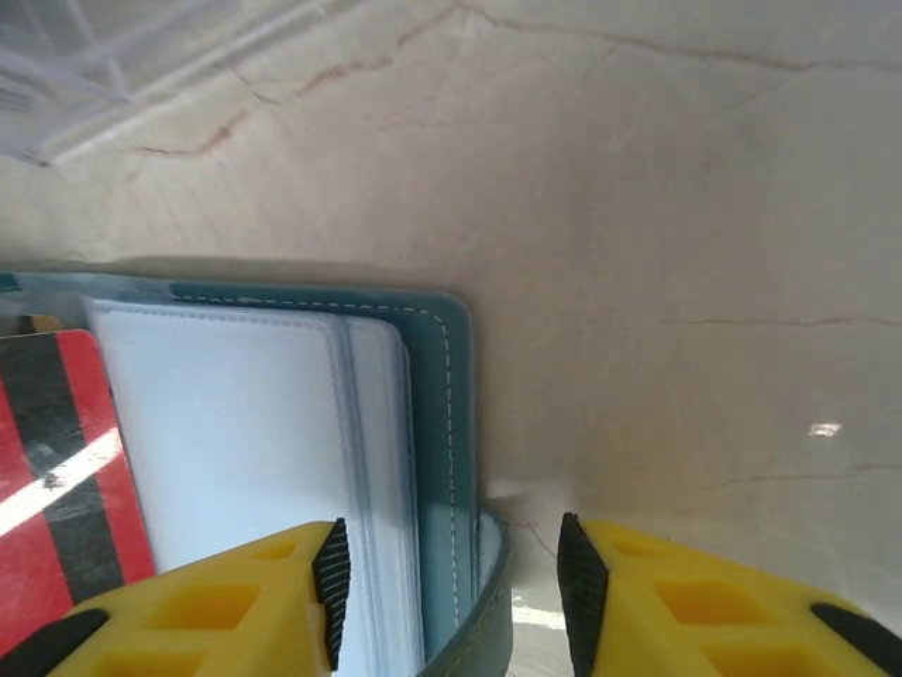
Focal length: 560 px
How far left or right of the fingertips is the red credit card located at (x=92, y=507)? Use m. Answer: 0.080 left
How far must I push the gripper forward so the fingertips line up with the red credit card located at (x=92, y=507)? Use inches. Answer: 1.0
